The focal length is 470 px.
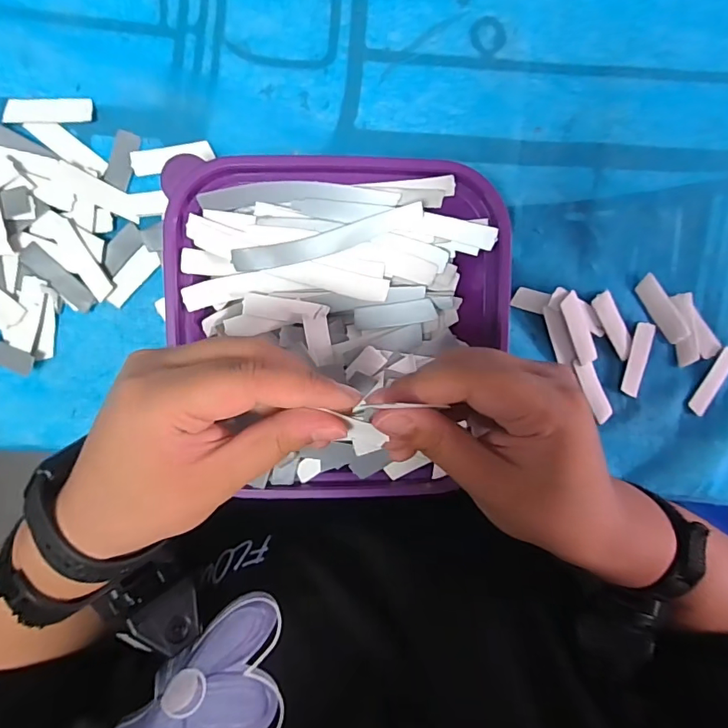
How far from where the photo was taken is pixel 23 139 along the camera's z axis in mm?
267

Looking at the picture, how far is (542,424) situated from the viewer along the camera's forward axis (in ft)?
0.570

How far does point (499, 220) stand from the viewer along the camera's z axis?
0.827 ft

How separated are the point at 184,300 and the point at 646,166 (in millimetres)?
288

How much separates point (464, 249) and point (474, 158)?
0.068m

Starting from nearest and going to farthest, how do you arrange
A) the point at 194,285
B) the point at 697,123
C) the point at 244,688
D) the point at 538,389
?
1. the point at 538,389
2. the point at 244,688
3. the point at 194,285
4. the point at 697,123

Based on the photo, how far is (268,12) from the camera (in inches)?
10.69

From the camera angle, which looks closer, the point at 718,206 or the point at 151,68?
the point at 151,68

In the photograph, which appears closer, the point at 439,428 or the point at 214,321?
the point at 439,428

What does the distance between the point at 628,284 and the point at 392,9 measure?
22.0 cm

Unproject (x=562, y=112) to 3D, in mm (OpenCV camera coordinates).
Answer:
(121, -153, 286)

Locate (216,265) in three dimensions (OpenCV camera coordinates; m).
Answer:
(-0.081, -0.054, 0.258)

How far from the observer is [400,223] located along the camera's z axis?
0.255 metres

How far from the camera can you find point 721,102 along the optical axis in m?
0.291

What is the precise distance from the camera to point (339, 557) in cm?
26.7

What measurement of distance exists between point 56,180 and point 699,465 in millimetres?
442

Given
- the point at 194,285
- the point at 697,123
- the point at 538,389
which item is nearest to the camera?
the point at 538,389

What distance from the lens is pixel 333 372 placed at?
25.8 centimetres

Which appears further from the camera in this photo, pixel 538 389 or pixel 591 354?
pixel 591 354

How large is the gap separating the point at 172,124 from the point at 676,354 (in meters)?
0.346

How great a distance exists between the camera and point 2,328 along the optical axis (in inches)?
11.01

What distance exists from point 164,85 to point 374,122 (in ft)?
0.402

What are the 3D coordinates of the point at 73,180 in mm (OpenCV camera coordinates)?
(-166, -105, 270)
